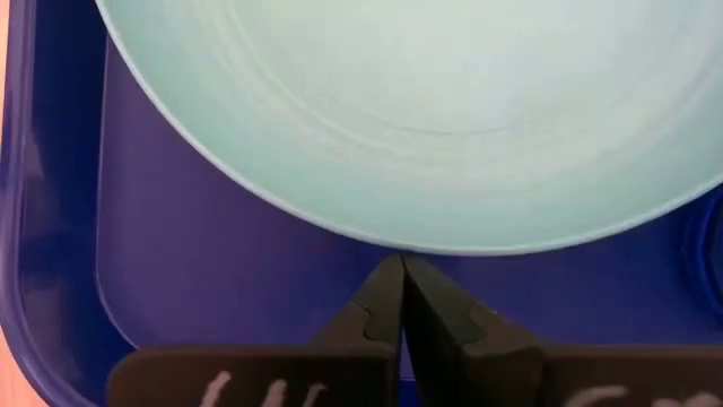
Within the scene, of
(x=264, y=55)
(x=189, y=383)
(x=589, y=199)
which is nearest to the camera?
(x=189, y=383)

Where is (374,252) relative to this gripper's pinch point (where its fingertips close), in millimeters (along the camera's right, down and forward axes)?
(-6, 1, 36)

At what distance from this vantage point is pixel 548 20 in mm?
146

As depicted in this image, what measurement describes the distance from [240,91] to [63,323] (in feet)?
0.361

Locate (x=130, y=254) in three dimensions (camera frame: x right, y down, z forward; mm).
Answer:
(-95, 21, 147)

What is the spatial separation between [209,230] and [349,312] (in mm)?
100

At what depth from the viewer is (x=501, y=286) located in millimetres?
145

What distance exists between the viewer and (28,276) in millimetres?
130

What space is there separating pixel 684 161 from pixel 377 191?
10.1 cm

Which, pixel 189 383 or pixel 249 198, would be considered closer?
pixel 189 383

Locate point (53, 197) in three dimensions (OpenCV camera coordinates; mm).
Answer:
(-117, -3, 135)

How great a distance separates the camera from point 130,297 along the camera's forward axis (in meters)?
0.146

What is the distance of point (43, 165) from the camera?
0.436 ft

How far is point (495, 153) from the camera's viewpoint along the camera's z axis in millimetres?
139

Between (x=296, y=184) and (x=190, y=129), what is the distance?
3.8 cm

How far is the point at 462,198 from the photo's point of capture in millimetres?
129

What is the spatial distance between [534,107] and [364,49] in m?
0.072

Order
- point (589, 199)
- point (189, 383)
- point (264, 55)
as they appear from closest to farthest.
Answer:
point (189, 383)
point (589, 199)
point (264, 55)

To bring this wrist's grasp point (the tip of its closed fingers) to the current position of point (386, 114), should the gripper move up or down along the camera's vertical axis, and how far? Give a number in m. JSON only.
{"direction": "up", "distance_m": 0.054}

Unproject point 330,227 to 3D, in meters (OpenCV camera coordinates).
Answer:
(-0.010, 0.007, 0.113)

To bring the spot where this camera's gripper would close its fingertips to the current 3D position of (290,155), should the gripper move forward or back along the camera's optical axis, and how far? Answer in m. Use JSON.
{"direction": "forward", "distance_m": 0.020}

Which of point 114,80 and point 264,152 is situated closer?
point 264,152

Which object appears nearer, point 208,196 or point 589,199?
point 589,199

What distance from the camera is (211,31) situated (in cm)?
13.6

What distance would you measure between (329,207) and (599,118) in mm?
109

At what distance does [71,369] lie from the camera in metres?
0.133

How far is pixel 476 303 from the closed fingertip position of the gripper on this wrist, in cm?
3.9
